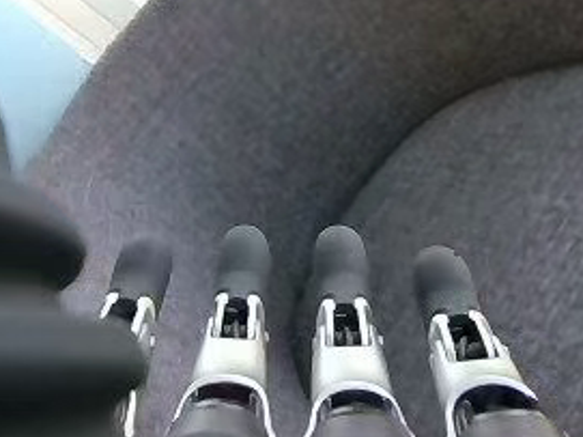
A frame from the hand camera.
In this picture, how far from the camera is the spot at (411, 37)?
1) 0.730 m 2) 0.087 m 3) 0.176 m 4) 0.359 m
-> 1
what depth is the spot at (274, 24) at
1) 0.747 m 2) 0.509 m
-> 1
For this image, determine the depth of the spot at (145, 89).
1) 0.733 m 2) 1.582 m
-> 1
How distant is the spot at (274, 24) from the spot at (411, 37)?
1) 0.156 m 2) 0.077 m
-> 1
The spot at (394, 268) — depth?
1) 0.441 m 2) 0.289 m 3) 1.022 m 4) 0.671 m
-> 4
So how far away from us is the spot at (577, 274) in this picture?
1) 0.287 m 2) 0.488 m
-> 2
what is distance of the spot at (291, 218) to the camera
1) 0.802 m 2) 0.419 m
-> 1
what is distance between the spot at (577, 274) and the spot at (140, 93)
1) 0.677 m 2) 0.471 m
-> 2
